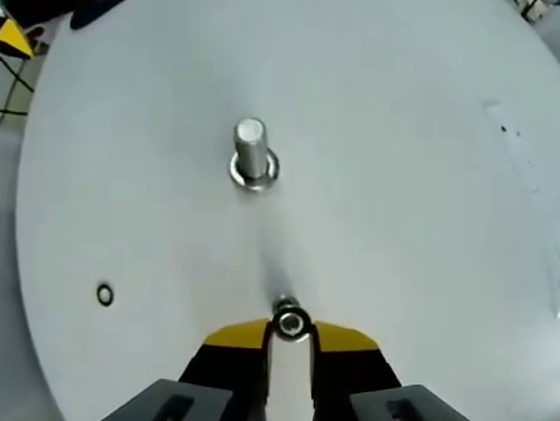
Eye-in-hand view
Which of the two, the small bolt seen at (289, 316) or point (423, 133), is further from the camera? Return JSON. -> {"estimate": "point (423, 133)"}
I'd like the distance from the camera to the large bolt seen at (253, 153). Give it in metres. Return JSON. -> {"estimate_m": 0.153}
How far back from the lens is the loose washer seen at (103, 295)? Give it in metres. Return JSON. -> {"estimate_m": 0.177}
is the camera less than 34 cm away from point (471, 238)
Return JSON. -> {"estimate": true}
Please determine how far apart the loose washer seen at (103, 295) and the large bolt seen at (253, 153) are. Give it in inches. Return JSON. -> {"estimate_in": 6.6}
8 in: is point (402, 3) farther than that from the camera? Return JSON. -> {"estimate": true}
